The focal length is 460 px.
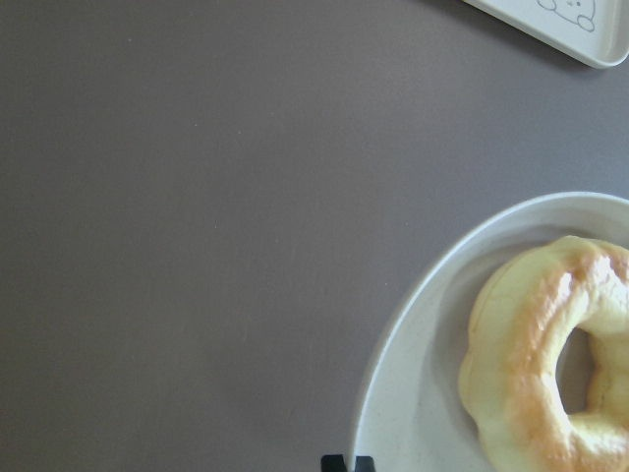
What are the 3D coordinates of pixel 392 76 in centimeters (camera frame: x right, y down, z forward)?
(5.5, -11.5, 32.3)

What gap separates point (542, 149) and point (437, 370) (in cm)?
25.1

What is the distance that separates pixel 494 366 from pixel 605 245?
69 mm

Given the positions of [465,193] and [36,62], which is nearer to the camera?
[36,62]

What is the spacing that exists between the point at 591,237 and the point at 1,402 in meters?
0.293

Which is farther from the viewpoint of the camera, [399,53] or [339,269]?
[399,53]

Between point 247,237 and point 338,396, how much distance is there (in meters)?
0.114

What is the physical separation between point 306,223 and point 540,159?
0.200m

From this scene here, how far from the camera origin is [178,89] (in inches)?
10.84

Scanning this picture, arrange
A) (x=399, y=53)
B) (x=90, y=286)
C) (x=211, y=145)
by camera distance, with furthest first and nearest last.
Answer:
(x=399, y=53) > (x=211, y=145) > (x=90, y=286)

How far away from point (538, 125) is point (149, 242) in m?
0.302

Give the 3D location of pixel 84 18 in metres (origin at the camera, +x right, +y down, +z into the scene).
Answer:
(-0.133, -0.127, 0.263)

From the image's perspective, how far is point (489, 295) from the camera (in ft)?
0.597

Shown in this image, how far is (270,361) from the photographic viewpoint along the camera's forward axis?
27.5 centimetres

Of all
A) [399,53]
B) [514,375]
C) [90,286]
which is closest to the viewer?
[514,375]

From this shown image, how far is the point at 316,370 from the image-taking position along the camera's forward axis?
0.283 metres

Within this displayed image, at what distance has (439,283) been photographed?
183 mm

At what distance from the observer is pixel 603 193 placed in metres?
0.372

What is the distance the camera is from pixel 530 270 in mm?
179

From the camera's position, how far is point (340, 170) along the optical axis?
303mm

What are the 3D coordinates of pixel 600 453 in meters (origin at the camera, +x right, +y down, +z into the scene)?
(0.110, 0.083, 0.176)

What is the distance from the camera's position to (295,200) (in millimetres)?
291

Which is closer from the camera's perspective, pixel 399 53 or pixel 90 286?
pixel 90 286
